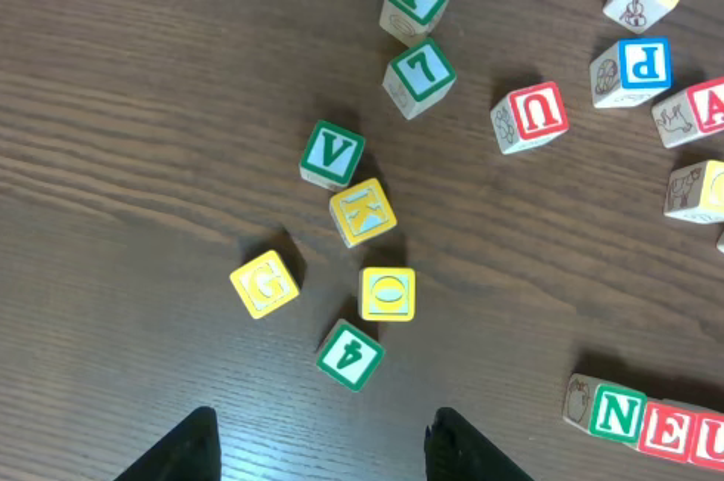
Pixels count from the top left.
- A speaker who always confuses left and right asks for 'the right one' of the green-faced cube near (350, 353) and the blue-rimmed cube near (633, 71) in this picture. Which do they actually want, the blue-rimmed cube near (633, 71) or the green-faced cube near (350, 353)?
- the green-faced cube
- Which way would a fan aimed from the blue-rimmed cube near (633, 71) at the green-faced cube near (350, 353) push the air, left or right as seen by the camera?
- left
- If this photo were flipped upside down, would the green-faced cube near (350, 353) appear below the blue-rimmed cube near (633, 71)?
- no
